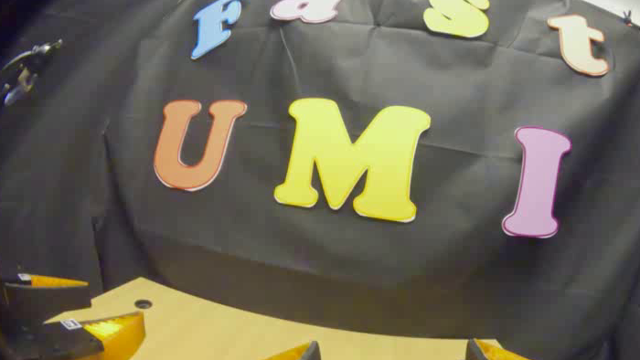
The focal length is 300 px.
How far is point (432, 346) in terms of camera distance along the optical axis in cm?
57.4

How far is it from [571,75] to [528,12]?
0.30 m

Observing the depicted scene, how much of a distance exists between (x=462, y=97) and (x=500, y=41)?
26.6cm

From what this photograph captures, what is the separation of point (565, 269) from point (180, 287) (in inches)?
44.46

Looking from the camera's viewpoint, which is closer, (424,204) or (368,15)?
(424,204)

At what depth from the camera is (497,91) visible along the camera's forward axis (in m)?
0.64

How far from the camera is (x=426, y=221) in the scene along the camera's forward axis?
2.139ft

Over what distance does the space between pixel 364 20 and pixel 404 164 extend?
1.751 ft

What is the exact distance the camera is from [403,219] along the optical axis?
26.46 inches

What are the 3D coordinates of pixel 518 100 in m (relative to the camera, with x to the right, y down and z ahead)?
(0.497, -0.263, 0.622)

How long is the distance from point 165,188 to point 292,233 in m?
0.47

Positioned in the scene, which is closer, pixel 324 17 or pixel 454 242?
pixel 454 242

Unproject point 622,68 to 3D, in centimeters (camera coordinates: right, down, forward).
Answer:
(89.0, -48.1, 49.0)

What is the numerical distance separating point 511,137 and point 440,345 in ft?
2.07

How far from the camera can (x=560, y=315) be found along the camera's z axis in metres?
0.52

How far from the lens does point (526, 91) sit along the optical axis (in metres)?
0.62

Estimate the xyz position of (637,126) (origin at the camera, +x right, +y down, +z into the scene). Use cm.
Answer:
(89.9, -24.3, 47.1)

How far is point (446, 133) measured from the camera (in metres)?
0.67

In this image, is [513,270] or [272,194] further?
[272,194]

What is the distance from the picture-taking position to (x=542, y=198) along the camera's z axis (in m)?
0.56

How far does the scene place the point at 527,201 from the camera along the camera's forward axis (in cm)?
57.3
